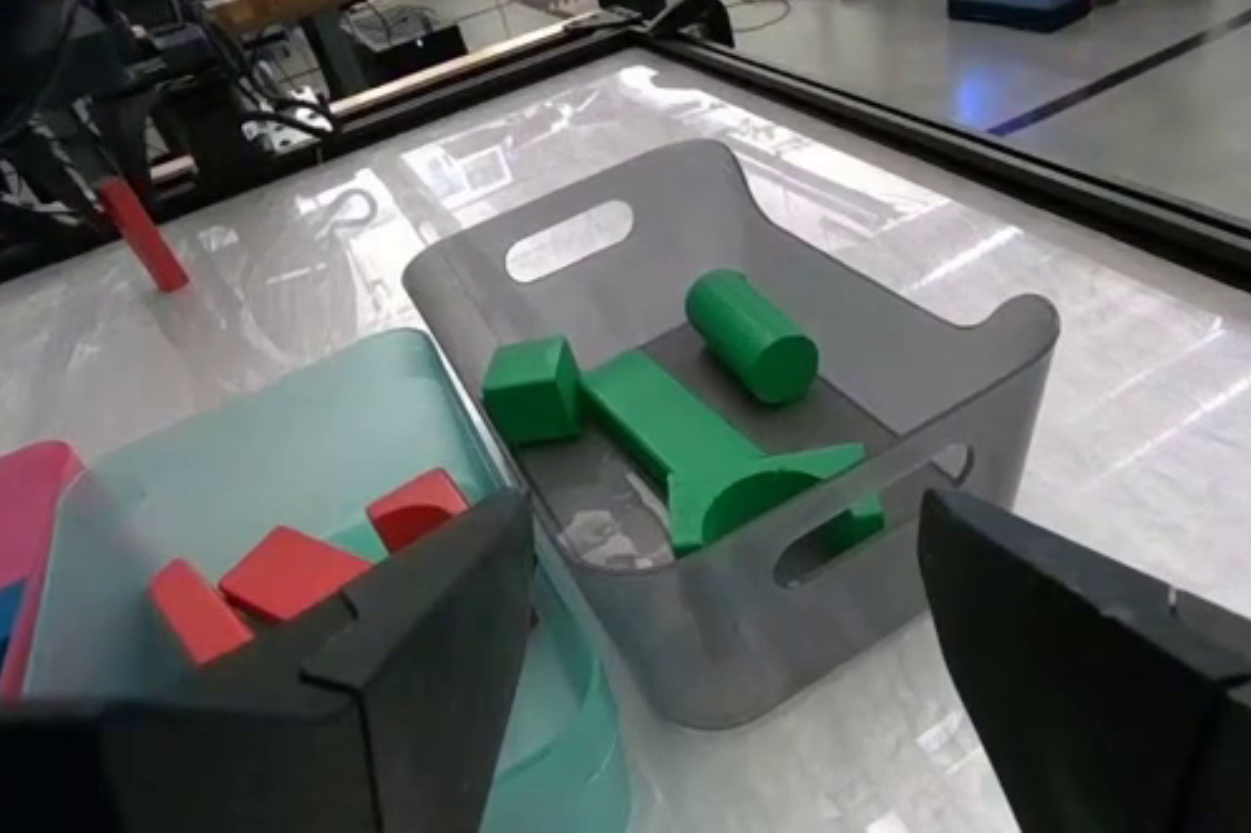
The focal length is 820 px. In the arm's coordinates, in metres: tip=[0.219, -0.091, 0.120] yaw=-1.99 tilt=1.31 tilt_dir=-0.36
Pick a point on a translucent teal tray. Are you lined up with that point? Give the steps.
Translucent teal tray: at (285, 459)
Going straight down, the gripper lands: below the image
Offset right in the image ≈ -0.166 m
Offset up in the image ≈ 0.142 m
Image right, in the arm's axes = (cos(yaw), sin(yaw)) = (cos(-1.99), sin(-1.99)) = (-0.407, -0.913)
Image up, in the arm's axes = (-sin(yaw), cos(yaw)) = (0.913, -0.407)
Move = offset right × image right + offset up × image up = -0.166 × (-0.407, -0.913) + 0.142 × (0.913, -0.407) = (0.197, 0.094) m
Goal = tip + move = (0.219, -0.091) + (0.197, 0.094) = (0.416, 0.003) m
Distance to move = √(0.197² + 0.094²) = 0.218 m
Lined up (within 0.02 m)? 0.218 ≥ 0.02, so no
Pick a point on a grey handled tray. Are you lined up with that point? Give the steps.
Grey handled tray: at (738, 620)
Going straight down, the gripper lands: below the image
Offset right in the image ≈ -0.008 m
Offset up in the image ≈ 0.043 m
Image right, in the arm's axes = (cos(yaw), sin(yaw)) = (cos(-1.99), sin(-1.99)) = (-0.407, -0.913)
Image up, in the arm's axes = (-sin(yaw), cos(yaw)) = (0.913, -0.407)
Move = offset right × image right + offset up × image up = -0.008 × (-0.407, -0.913) + 0.043 × (0.913, -0.407) = (0.043, -0.010) m
Goal = tip + move = (0.219, -0.091) + (0.043, -0.010) = (0.262, -0.101) m
Distance to move = √(0.043² + (-0.010)²) = 0.044 m
Lined up (within 0.02 m)? 0.044 ≥ 0.02, so no
